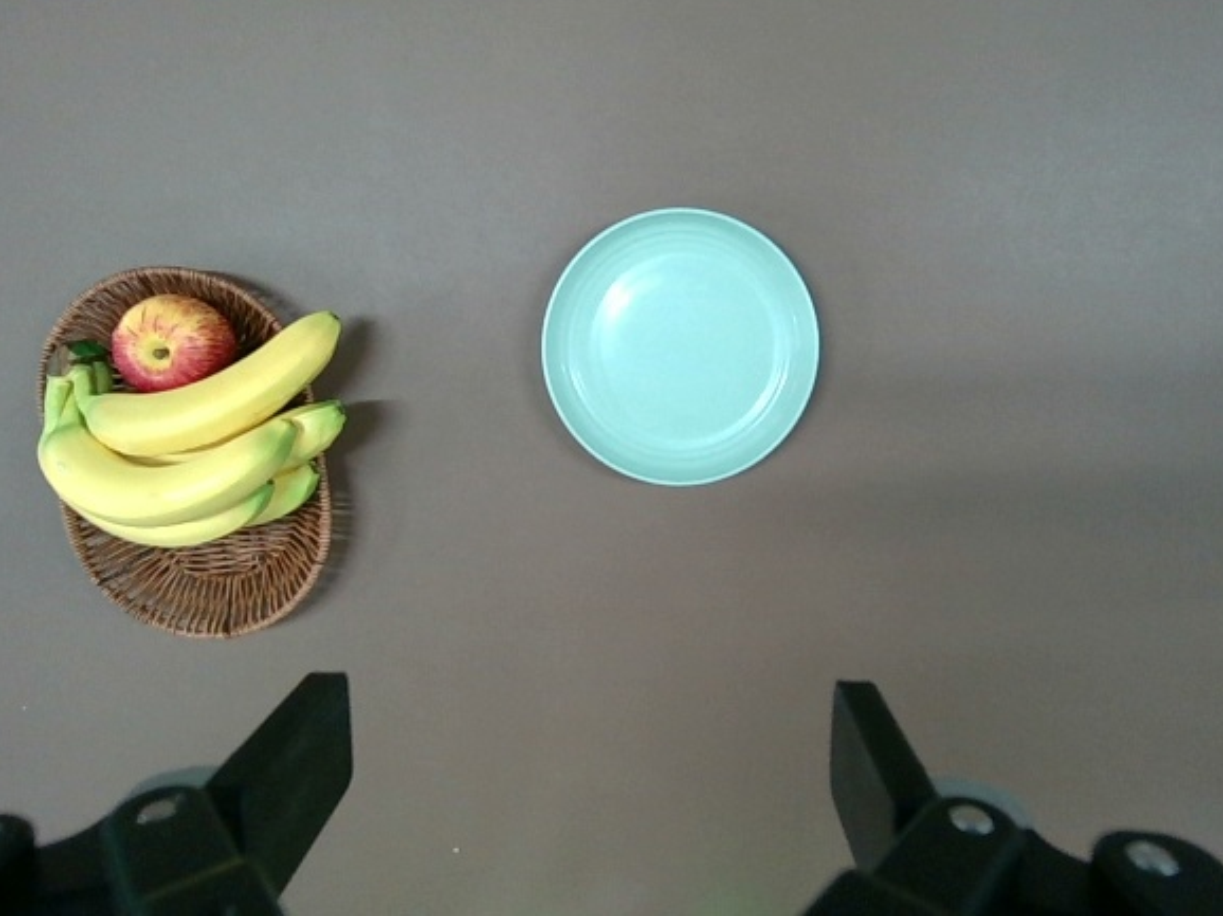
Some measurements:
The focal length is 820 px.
the plate at (682, 333) z distance from camera = 0.607m.
the plate at (682, 333) width across = 0.198m.
